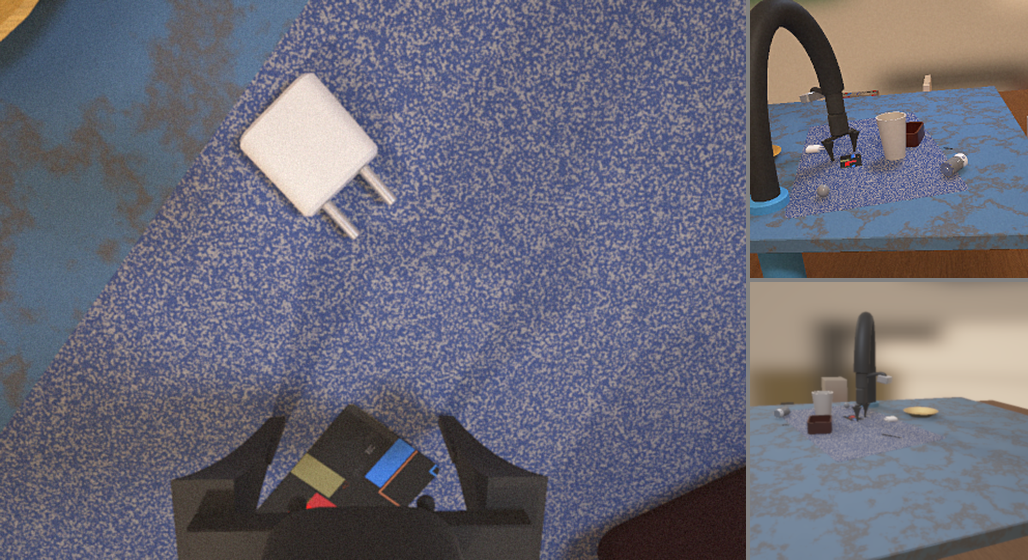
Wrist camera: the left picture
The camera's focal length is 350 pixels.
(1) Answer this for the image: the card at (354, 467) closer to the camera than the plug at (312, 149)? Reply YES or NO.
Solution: NO
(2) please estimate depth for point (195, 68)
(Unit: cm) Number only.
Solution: 13
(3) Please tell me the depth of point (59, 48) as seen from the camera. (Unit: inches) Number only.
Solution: 5
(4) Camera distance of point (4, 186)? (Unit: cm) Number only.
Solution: 13
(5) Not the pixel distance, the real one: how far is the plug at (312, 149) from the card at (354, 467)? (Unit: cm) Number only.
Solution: 14
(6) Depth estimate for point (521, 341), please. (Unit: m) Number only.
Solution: 0.15
